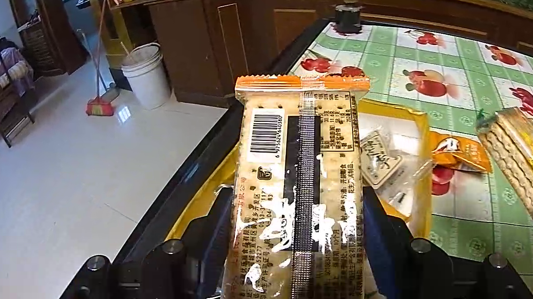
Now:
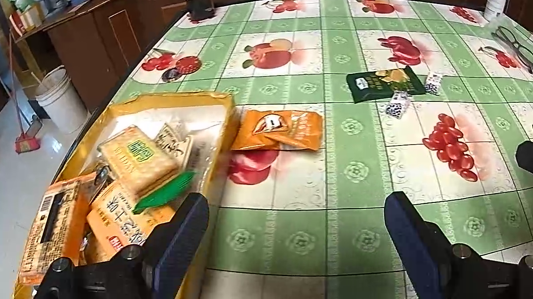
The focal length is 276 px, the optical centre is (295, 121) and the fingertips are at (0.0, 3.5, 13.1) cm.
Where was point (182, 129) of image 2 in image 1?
[389, 136]
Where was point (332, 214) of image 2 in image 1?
[496, 227]
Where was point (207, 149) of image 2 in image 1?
[411, 158]
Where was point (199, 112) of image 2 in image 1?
[399, 124]
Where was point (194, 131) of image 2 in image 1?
[397, 140]
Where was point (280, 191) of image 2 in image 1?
[459, 203]
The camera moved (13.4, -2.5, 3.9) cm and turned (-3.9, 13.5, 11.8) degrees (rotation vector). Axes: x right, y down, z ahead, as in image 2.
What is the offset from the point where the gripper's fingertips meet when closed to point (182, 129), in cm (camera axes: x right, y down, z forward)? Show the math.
Match in image 1: (389, 136)
Lens distortion: small
Corrected for the turn = (389, 136) rotated by (3.9, -13.5, -11.8) degrees = (320, 105)
Disparity in x = 320 - 182 = 138 px
Pixels from centre = 320 - 295 = 25 px
Depth = (focal length * move right - pixels from centre * move ahead) / disparity = (276 * 13.4 - 25 * 3.9) / 138 = (3698.4 - 97.5) / 138 = 3600.9 / 138 = 26.1 cm
Right of the camera ≈ -11.4 cm
Down from the camera ≈ 0.7 cm
From the fingertips = (right, down, depth) - fingertips = (-11.4, 0.7, 26.1) - (0.0, 3.5, 13.1) = (-11.4, -2.8, 13.0) cm
Between the fingers? no
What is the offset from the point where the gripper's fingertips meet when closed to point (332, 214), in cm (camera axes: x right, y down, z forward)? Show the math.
Match in image 1: (496, 227)
Lens distortion: too large to triangulate
Depth ≈ 21.9 cm
Right of the camera ≈ 3.0 cm
Down from the camera ≈ 7.7 cm
From the fingertips = (right, down, depth) - fingertips = (3.0, 7.7, 21.9) - (0.0, 3.5, 13.1) = (3.0, 4.2, 8.8) cm
Between the fingers? no
